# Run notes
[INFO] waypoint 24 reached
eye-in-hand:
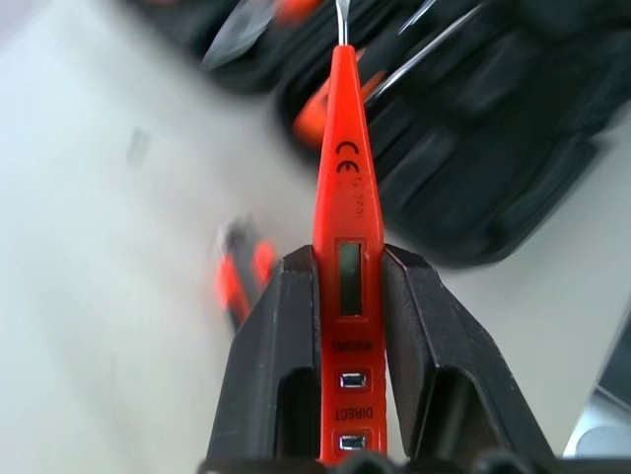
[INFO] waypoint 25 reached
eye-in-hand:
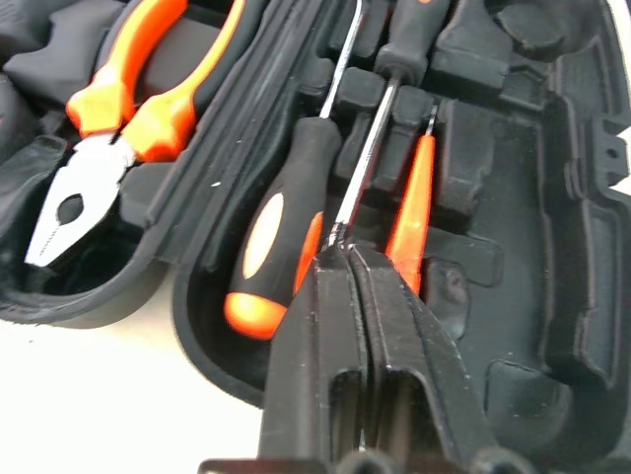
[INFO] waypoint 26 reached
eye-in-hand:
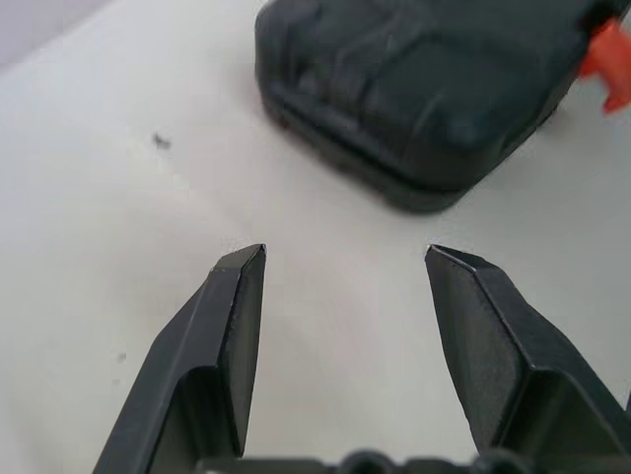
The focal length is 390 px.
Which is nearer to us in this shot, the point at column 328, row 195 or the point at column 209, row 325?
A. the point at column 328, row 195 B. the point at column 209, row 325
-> B.
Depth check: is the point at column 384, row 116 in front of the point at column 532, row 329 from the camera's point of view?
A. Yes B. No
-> B.
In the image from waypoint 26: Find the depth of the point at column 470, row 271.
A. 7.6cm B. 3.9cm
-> A.
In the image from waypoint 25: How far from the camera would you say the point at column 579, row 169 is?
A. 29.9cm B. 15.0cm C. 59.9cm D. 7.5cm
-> B.
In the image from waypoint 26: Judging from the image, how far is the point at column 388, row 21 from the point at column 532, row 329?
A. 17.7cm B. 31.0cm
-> A.
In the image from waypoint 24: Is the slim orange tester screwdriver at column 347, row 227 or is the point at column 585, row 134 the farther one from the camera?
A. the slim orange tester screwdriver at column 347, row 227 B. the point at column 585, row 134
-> B.
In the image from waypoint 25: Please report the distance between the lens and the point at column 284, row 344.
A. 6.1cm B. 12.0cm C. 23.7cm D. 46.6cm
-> A.
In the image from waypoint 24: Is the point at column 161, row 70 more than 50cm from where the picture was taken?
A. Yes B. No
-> B.
